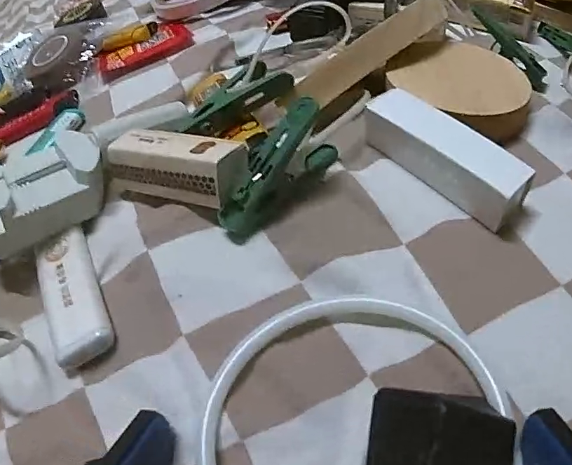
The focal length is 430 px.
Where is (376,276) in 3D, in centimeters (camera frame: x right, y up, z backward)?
(2.8, -1.4, -13.2)

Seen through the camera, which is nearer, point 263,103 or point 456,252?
point 456,252

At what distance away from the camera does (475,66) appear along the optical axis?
175 millimetres

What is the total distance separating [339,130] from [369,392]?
110 millimetres

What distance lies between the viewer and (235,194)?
0.478 feet

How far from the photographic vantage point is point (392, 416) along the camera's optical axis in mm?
90

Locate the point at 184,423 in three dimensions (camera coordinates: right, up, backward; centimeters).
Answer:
(-3.0, -5.3, -11.1)

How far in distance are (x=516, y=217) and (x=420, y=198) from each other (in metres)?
0.036

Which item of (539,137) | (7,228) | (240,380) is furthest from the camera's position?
(539,137)

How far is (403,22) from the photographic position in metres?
0.173

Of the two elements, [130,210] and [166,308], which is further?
[130,210]

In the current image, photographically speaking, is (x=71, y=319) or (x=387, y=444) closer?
(x=387, y=444)

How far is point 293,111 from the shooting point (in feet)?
0.475

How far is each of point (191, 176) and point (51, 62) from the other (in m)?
0.191

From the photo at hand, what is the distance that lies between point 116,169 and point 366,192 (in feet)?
0.324

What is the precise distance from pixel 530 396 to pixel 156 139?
0.155m

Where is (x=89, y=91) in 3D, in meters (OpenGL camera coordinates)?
(-0.127, 0.093, -0.246)

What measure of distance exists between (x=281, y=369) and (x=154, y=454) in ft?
0.140

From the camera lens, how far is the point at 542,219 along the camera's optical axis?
5.36 inches

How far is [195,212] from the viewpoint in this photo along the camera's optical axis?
0.158 metres

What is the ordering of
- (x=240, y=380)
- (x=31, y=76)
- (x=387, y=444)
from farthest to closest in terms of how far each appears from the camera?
(x=31, y=76), (x=240, y=380), (x=387, y=444)

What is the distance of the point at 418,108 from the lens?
15.3 cm

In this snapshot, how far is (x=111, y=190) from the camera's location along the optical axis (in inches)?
6.83
